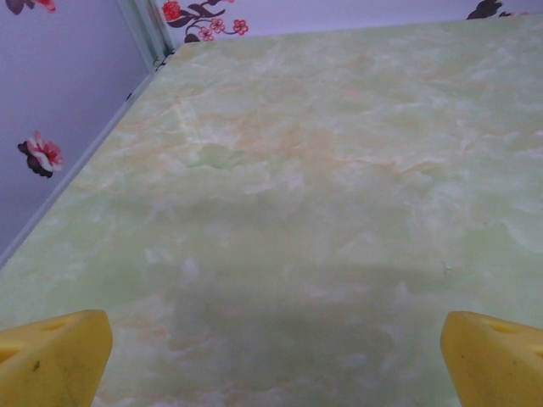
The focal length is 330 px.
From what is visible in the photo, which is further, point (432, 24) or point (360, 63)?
point (432, 24)

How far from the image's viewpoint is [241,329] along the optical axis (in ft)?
0.536

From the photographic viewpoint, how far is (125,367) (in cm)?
16.0

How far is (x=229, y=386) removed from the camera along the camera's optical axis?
147 millimetres

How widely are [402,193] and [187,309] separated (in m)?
0.141

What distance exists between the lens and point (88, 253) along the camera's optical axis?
212 millimetres

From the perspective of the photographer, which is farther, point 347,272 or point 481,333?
point 347,272

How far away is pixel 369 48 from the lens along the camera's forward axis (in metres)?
0.329

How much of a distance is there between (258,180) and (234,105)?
0.102 metres

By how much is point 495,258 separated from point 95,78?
0.413 m

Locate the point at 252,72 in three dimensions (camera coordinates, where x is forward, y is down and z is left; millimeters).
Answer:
(337, -132, 19)

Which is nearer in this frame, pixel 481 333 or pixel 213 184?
pixel 481 333

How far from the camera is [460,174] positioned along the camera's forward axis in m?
0.205

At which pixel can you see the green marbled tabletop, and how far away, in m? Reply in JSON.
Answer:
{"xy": [322, 170], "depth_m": 0.227}

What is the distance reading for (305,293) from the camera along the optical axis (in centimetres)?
17.0

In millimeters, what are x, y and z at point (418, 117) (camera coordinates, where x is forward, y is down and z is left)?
(248, -64, -110)

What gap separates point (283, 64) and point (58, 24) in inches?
8.94

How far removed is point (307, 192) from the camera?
216 millimetres
